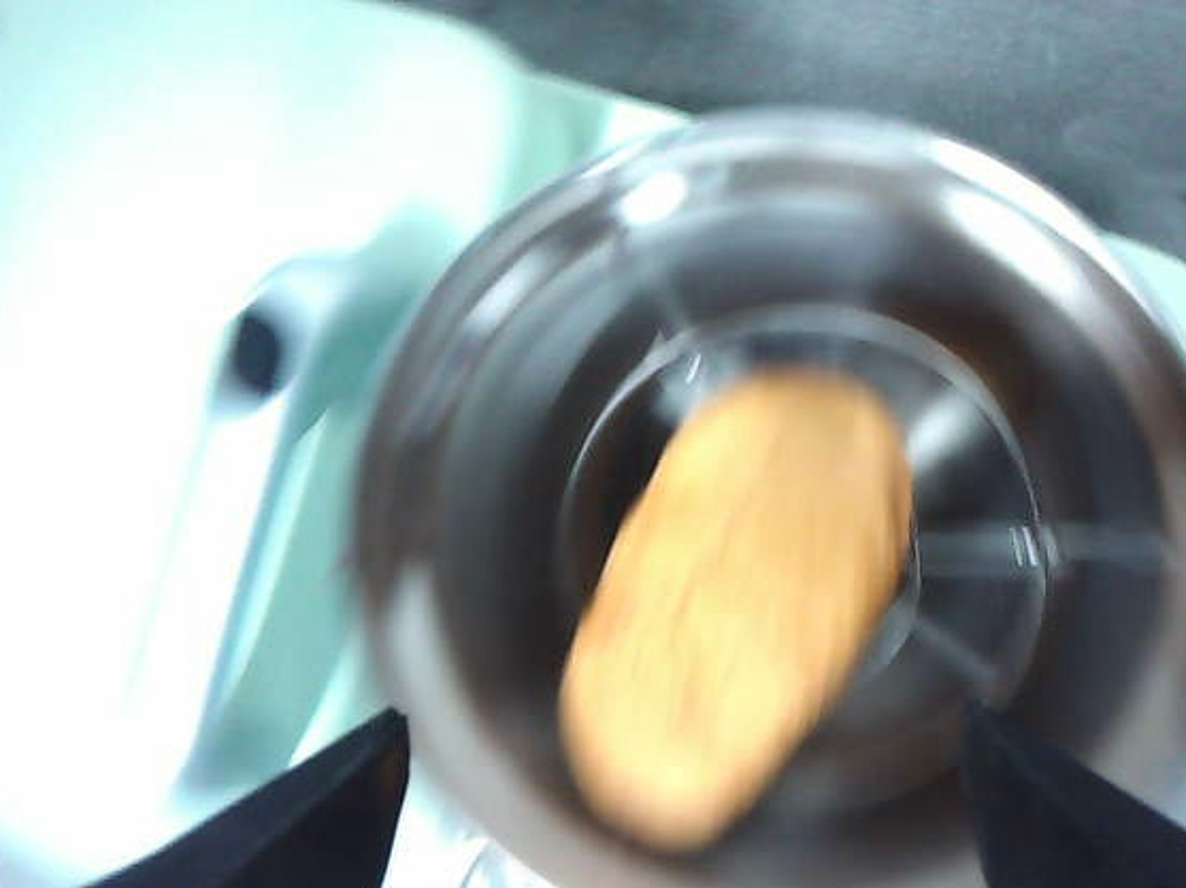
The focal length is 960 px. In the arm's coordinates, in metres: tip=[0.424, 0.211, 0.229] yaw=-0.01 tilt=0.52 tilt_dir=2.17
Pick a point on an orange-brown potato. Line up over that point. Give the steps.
Orange-brown potato: at (754, 563)
Where the gripper would land: (775, 685)
Gap right in the image ≈ -0.004 m
Gap up in the image ≈ 0.022 m
Image right, in the arm's axes = (cos(yaw), sin(yaw)) = (cos(-0.01), sin(-0.01)) = (1.000, -0.010)
Image up, in the arm's axes = (-sin(yaw), cos(yaw)) = (0.010, 1.000)
Move = gap right · image right + gap up · image up = -0.004 · (1.000, -0.010) + 0.022 · (0.010, 1.000) = (-0.004, 0.022) m
Target = tip + move = (0.424, 0.211) + (-0.004, 0.022) = (0.420, 0.233) m
Length of the move = √((-0.004)² + 0.022²) = 0.022 m
Lined up before moving (within 0.02 m)? 0.022 ≥ 0.02, so no
